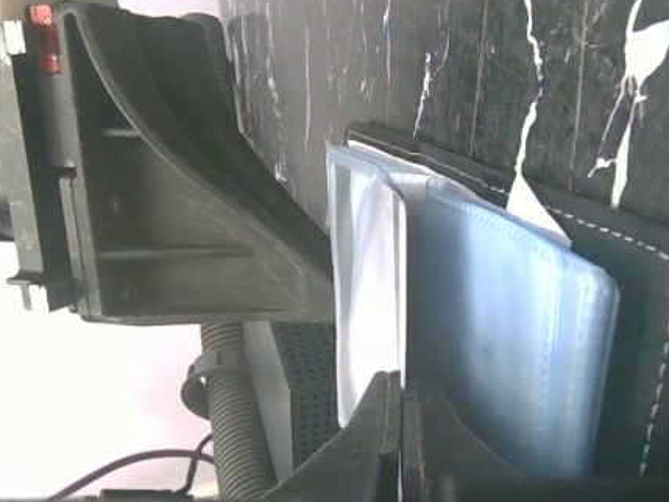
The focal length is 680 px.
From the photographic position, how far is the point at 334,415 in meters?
0.27

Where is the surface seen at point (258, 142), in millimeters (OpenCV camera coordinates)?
(-48, -71, 461)

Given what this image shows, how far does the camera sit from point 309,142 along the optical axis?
0.30m

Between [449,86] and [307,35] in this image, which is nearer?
[449,86]

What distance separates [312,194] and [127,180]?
0.10 meters

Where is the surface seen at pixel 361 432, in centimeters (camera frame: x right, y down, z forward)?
(0.4, 2.8, 10.2)

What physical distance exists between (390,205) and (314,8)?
150mm

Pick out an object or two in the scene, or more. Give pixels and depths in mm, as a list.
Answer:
- bluish leaf (509, 337): 110 mm
- thin pale sheet (365, 282): 173 mm
- holder (665, 337): 80 mm

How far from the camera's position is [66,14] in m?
0.21

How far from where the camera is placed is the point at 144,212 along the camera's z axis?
232mm

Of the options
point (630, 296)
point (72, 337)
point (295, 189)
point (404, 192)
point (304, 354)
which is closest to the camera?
point (630, 296)

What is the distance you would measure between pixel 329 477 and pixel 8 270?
27.93 inches

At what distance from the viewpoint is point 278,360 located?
0.28m

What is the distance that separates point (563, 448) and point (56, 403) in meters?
0.78

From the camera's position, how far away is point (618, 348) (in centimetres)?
8.9

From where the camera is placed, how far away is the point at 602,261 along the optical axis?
92 mm

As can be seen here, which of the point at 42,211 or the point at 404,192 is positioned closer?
the point at 404,192

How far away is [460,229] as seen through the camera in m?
0.12
